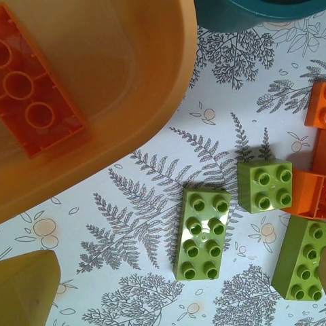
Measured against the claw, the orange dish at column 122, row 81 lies left.
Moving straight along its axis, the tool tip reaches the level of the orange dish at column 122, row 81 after 3.5in.
